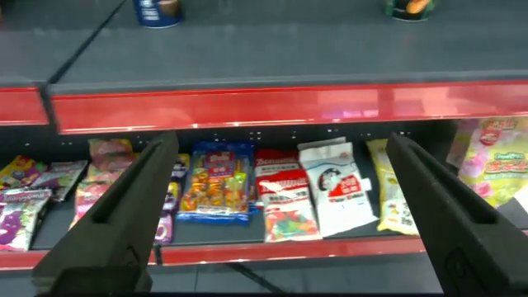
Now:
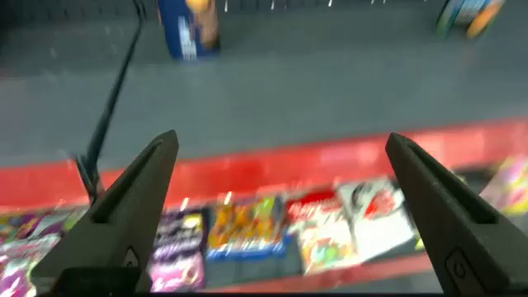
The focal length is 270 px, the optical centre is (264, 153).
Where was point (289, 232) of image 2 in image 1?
[256, 203]
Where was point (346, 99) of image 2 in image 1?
[272, 58]
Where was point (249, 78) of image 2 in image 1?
[198, 40]
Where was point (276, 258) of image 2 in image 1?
[241, 223]
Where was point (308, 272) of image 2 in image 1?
[269, 241]
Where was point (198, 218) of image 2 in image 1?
[175, 185]
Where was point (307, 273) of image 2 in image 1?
[267, 242]
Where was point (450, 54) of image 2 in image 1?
[385, 31]
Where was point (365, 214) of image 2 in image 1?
[330, 197]
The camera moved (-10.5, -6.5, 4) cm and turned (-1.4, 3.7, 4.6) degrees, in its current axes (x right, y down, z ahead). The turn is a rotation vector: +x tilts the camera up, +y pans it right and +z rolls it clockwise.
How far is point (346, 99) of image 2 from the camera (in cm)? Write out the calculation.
In image 1: (272, 58)
Lens distortion: small
Corrected for the turn = (272, 58) rotated by (1.4, -3.7, -4.6) degrees = (247, 51)
Parallax in x = 247 - 346 = -99 px
Pixels from centre = 247 - 264 = -17 px
Depth = (focal length · move right - pixels from centre · move ahead) / parallax = (270 · (-10.5) - (-17) · 4) / (-99) = (-2835 - (-68)) / (-99) = -2767 / (-99) = 27.9 cm
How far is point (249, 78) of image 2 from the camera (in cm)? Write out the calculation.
In image 1: (198, 40)
Lens distortion: small
Corrected for the turn = (198, 40) rotated by (1.4, -3.7, -4.6) degrees = (169, 36)
Parallax in x = 169 - 249 = -80 px
Pixels from centre = 169 - 264 = -95 px
Depth = (focal length · move right - pixels from centre · move ahead) / parallax = (270 · (-10.5) - (-95) · 4) / (-80) = (-2835 - (-380)) / (-80) = -2455 / (-80) = 30.7 cm
